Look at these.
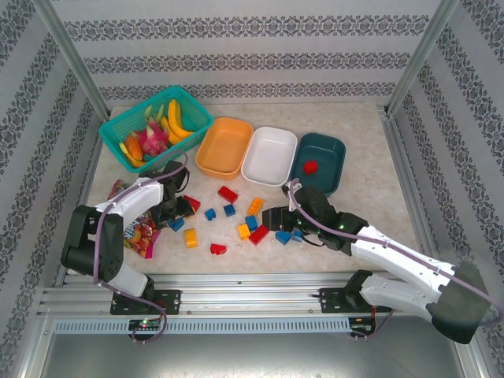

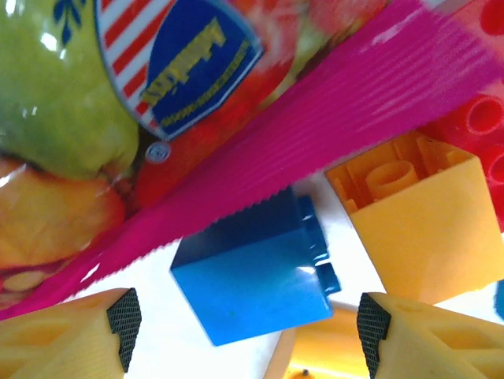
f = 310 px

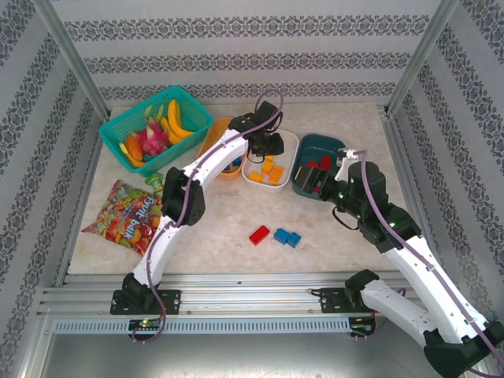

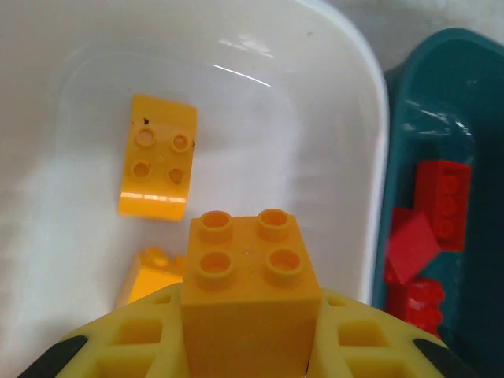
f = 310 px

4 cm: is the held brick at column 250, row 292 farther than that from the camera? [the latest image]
Yes.

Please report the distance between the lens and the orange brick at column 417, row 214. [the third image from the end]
7.6 cm.

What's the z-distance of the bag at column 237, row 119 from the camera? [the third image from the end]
7.0 cm.

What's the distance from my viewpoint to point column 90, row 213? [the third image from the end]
7.6 cm.

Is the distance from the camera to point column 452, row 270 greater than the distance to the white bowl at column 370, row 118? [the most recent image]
Yes.

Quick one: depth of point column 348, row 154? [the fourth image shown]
14.8 cm.

